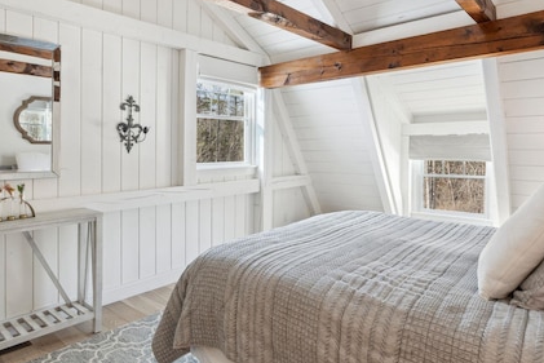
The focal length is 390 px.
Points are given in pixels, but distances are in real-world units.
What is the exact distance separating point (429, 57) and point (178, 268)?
8.65 feet

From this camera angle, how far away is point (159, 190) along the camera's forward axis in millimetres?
3113

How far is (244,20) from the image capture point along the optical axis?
3.51m

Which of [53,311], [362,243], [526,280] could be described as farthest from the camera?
[53,311]

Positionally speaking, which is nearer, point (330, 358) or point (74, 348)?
point (330, 358)

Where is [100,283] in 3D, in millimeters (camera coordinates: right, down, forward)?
(-1084, 636, 2477)

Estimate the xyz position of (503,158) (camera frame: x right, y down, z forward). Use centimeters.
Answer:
(187, -20, 323)

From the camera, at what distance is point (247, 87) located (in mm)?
3845

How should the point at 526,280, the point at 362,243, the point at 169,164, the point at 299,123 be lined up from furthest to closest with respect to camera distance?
the point at 299,123 → the point at 169,164 → the point at 362,243 → the point at 526,280

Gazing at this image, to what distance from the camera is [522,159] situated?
323cm

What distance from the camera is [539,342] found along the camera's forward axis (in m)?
1.12

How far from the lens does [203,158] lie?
11.9 ft

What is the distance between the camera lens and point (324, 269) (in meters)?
1.67

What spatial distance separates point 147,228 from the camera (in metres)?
3.16

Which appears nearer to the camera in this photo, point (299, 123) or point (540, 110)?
point (540, 110)

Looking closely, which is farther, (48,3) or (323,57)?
(323,57)

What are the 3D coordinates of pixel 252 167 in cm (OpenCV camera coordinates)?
(-21, -16, 406)

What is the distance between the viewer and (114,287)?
2975 millimetres

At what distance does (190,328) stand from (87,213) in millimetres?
1073

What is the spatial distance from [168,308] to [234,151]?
2.20 m

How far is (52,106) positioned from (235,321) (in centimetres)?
185

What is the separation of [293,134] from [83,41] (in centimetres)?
243

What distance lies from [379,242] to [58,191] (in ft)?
6.77
